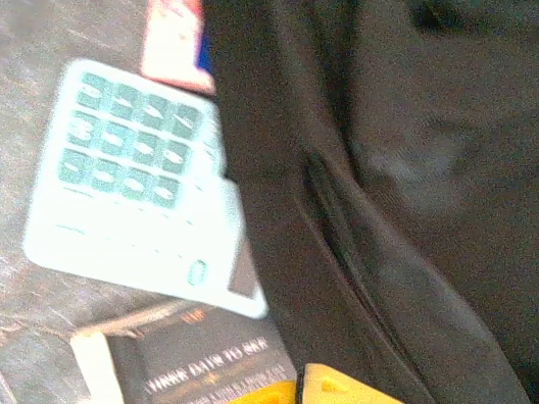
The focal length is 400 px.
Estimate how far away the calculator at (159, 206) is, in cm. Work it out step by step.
Actual size ≈ 12.9 cm
Edges: (140, 288), (187, 93)
Size in the image = √((187 - 140)² + (288 - 93)²) = 201 px
Distance = focal length × actual size / size in the image = 400 × 12.9 / 201 = 25.7 cm
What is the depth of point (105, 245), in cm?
25.2
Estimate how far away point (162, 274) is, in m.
0.266
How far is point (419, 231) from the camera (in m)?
0.258
